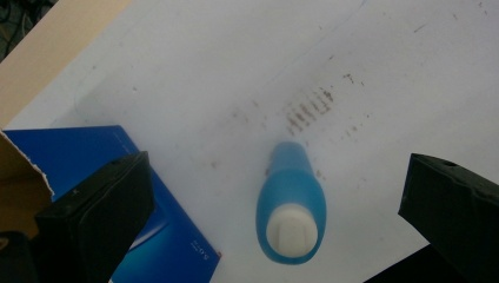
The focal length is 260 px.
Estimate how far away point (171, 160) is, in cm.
37.0
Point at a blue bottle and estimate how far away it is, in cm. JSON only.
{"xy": [290, 204], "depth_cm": 17.1}
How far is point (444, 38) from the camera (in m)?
0.306
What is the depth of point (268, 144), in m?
0.348
